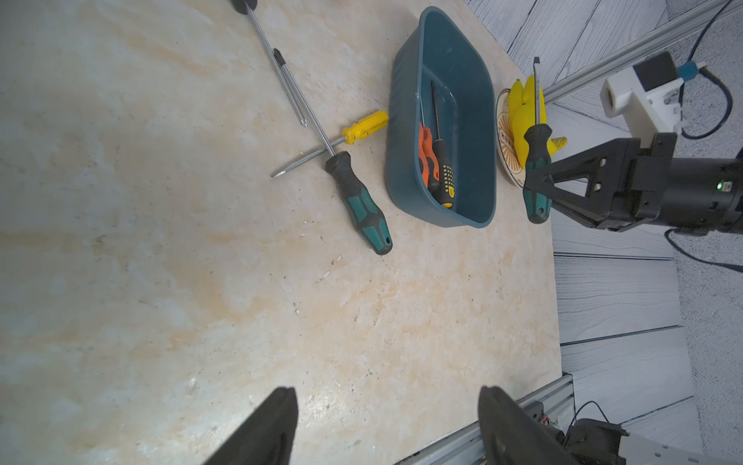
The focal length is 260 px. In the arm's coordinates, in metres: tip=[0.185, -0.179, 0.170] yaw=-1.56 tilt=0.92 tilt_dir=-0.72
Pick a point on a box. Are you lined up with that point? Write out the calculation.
Box: at (402, 120)
Spot straight below the gripper: (253, 337)
Error right in the picture ≈ 0.131 m
Error up in the picture ≈ 0.214 m
Picture right, in the arm's axes = (cos(yaw), sin(yaw)) = (cos(-1.56), sin(-1.56)) = (0.011, -1.000)
Picture up, in the arm's axes = (-sin(yaw), cos(yaw)) = (1.000, 0.011)
Move = error right · picture right + error up · picture up = 0.131 · (0.011, -1.000) + 0.214 · (1.000, 0.011) = (0.215, -0.129) m
Goal = tip + move = (0.185, -0.179) + (0.215, -0.129) = (0.400, -0.308) m
Distance to move = √(0.215² + (-0.129)²) = 0.251 m
Lined up (within 0.02 m)? 0.251 ≥ 0.02, so no
